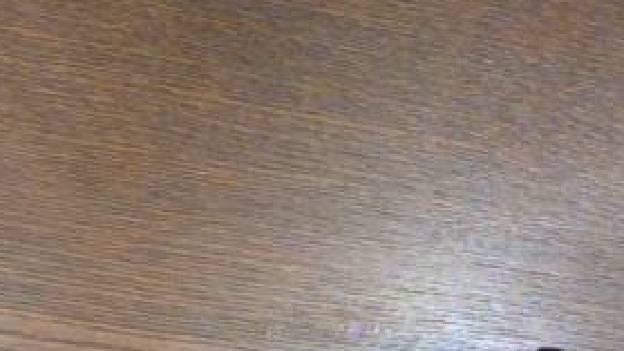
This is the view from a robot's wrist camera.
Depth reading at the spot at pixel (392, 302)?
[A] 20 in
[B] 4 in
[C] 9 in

[C] 9 in

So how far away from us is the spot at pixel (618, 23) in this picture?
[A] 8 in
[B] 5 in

[A] 8 in

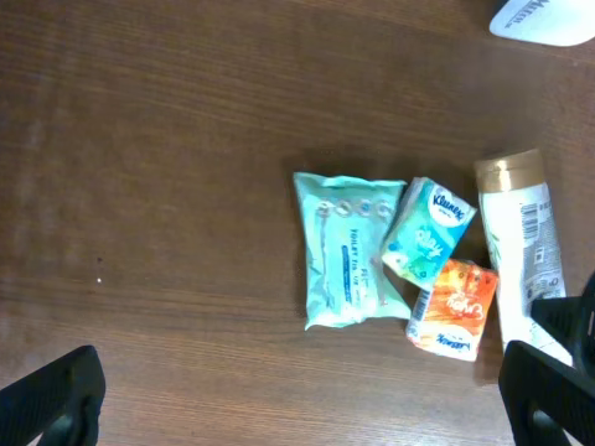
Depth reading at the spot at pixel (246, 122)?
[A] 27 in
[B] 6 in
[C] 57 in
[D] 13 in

[D] 13 in

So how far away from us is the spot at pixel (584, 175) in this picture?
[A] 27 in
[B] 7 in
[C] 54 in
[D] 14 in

[D] 14 in

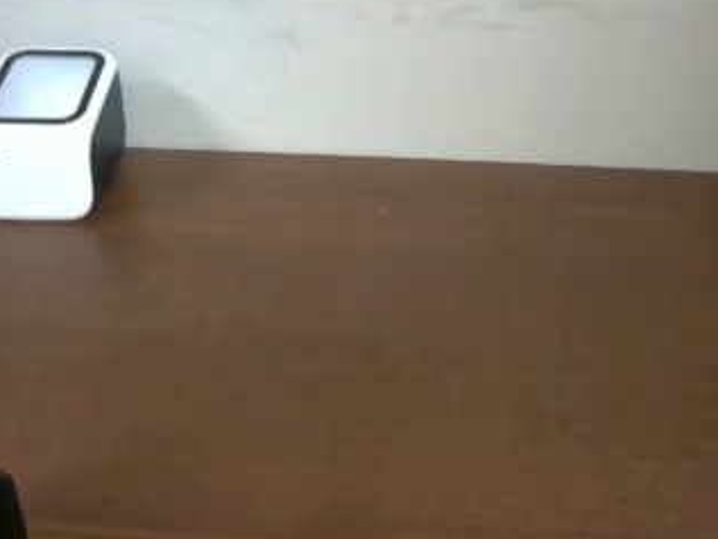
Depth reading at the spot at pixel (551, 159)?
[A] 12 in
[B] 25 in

[B] 25 in

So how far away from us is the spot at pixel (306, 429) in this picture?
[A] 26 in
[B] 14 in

[B] 14 in

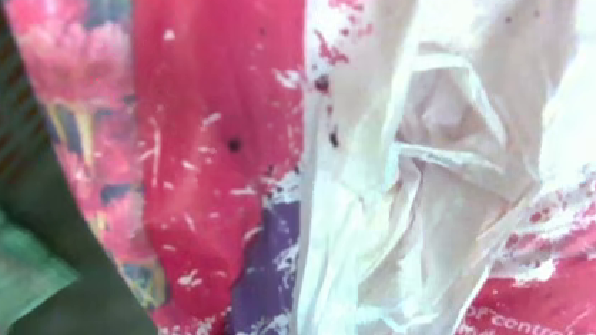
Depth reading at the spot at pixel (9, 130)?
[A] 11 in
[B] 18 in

[A] 11 in

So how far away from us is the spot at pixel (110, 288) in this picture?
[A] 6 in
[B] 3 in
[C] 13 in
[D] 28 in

[C] 13 in

